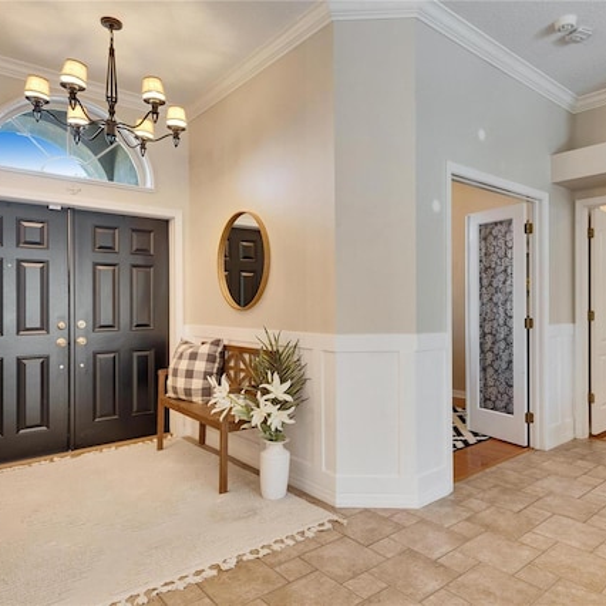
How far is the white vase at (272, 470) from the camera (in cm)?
298.4
